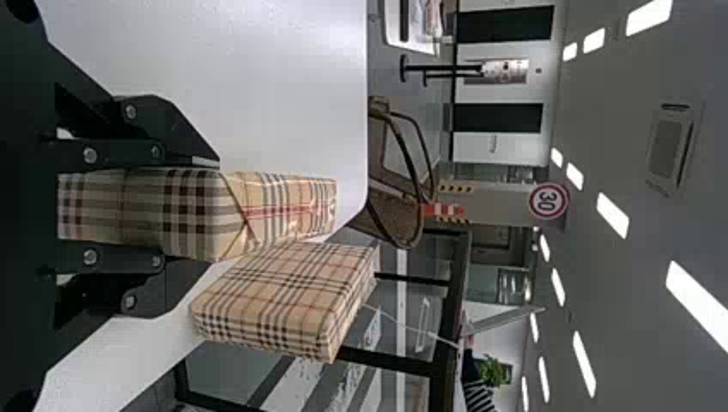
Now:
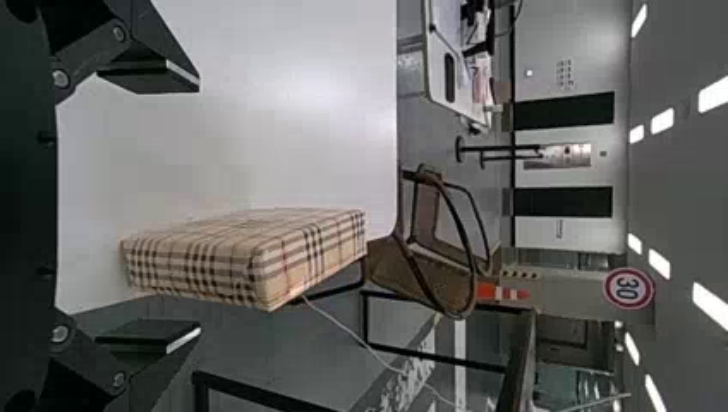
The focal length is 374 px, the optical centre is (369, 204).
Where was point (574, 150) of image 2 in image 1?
[512, 66]
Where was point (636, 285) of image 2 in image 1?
[554, 198]
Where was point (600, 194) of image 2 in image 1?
[531, 111]
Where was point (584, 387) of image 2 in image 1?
[503, 280]
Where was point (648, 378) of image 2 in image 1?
[554, 271]
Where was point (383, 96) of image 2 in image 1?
[357, 80]
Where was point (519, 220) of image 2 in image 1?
[457, 136]
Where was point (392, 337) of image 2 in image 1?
hidden
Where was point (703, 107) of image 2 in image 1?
[630, 30]
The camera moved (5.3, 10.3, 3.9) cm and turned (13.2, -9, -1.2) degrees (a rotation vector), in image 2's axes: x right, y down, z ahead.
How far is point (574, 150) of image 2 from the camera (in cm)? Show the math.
Same point in image 1: (512, 66)
Lens distortion: small
Corrected for the turn = (512, 66) rotated by (-13.2, 9, 1.2) degrees = (576, 155)
Shift in y = 155 - 150 = 5 px, too small to triangulate
Depth by eye ≈ 917.4 cm
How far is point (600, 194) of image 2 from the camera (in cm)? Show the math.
Same point in image 1: (531, 111)
Lens distortion: small
Corrected for the turn = (531, 111) rotated by (-13.2, 9, 1.2) degrees = (601, 199)
Shift in y = 199 - 194 = 5 px, too small to triangulate
Depth by eye ≈ 899.3 cm
